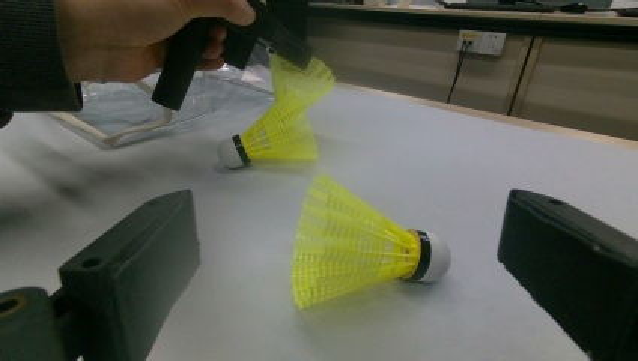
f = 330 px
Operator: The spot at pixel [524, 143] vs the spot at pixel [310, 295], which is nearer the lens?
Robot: The spot at pixel [310, 295].
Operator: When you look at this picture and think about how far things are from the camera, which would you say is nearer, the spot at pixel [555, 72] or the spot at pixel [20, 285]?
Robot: The spot at pixel [20, 285].
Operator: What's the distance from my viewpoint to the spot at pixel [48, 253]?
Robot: About 193 mm.
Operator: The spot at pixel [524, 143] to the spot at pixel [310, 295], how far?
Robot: About 303 mm.
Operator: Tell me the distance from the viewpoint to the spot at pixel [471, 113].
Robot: About 491 mm.
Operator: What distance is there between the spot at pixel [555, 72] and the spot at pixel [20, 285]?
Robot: About 1575 mm.
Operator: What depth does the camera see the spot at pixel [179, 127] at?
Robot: About 366 mm.
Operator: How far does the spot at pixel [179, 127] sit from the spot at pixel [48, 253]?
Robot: About 202 mm.
